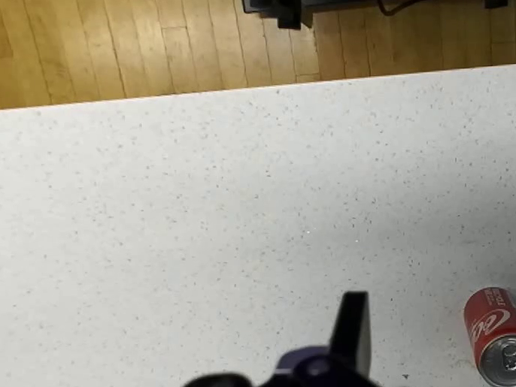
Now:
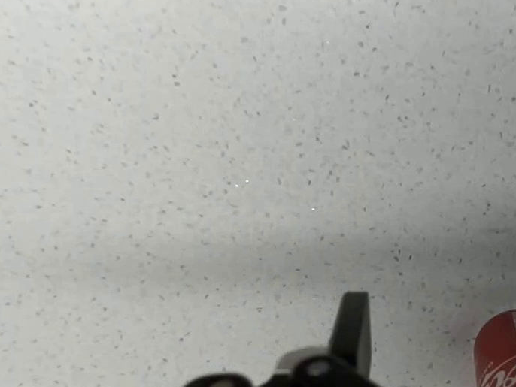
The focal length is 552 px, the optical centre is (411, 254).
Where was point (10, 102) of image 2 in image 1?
[163, 200]
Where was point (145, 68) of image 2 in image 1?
[247, 171]
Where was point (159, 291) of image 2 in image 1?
[260, 305]
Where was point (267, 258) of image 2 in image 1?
[328, 276]
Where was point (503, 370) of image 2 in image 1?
[479, 322]
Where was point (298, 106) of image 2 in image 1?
[341, 184]
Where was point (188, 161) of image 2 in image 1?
[275, 223]
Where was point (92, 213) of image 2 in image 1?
[216, 261]
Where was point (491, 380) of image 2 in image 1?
[473, 329]
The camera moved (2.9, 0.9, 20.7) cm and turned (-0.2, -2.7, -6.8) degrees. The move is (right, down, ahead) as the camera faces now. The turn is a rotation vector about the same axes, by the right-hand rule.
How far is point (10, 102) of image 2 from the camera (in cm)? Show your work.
In image 1: (163, 200)
Lens distortion: small
With the camera's turn undone = (163, 200) rotated by (0.2, 2.7, 6.8) degrees = (202, 172)
Disparity in x = 202 - 10 = 192 px
Pixels from centre = 202 - 411 = -209 px
Depth = (focal length * move right - pixels from centre * move ahead) / disparity = (552 * 2.9 - (-209) * 20.7) / 192 = (1600.8 - (-4326.3)) / 192 = 5927.1 / 192 = 30.9 cm
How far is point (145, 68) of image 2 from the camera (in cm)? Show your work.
In image 1: (247, 171)
Lens distortion: small
With the camera's turn undone = (247, 171) rotated by (0.2, 2.7, 6.8) degrees = (286, 153)
Disparity in x = 286 - 145 = 141 px
Pixels from centre = 286 - 411 = -125 px
Depth = (focal length * move right - pixels from centre * move ahead) / disparity = (552 * 2.9 - (-125) * 20.7) / 141 = (1600.8 - (-2587.5)) / 141 = 4188.3 / 141 = 29.7 cm
